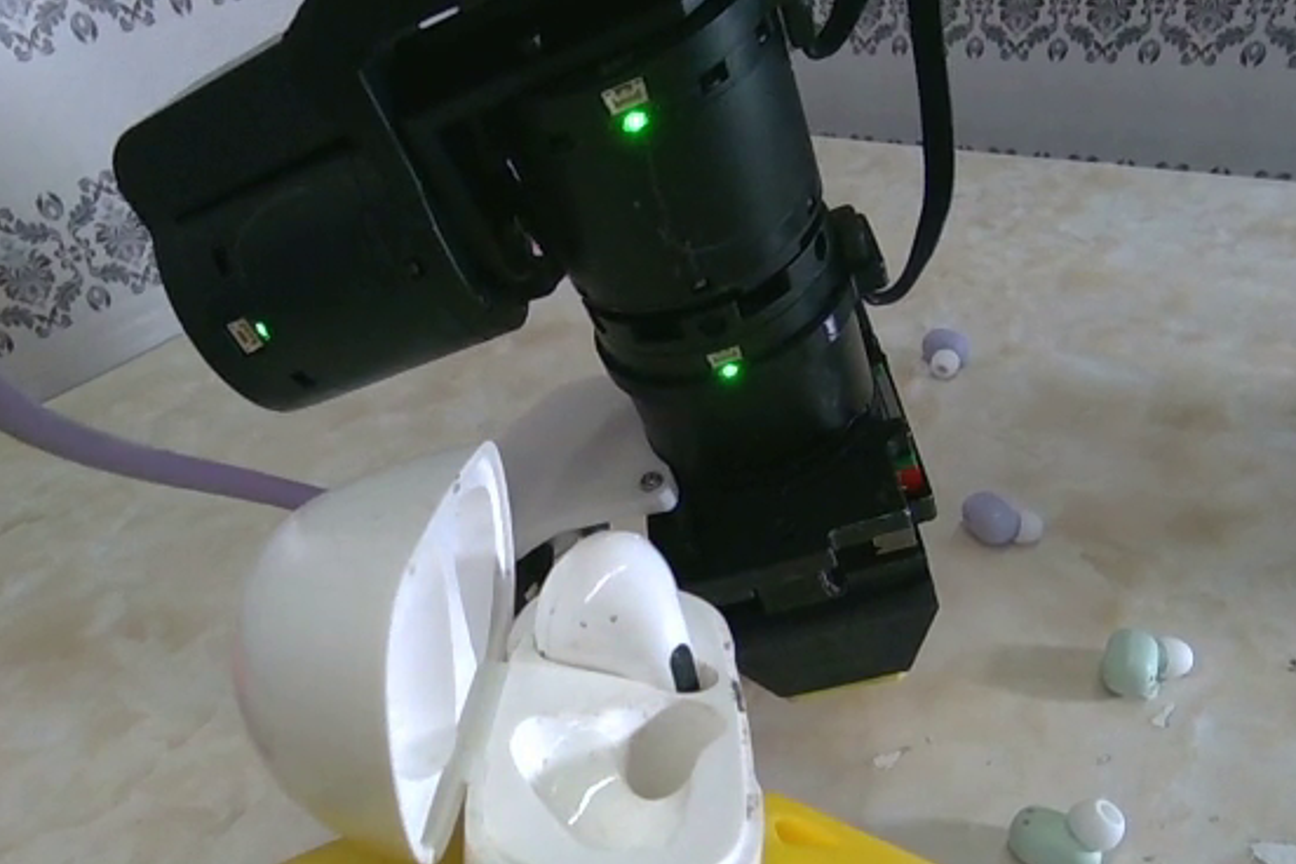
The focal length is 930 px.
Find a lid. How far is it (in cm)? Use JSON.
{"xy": [376, 597], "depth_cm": 5.9}
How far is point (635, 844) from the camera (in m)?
0.060
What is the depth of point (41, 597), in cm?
39.1
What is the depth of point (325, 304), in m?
0.180
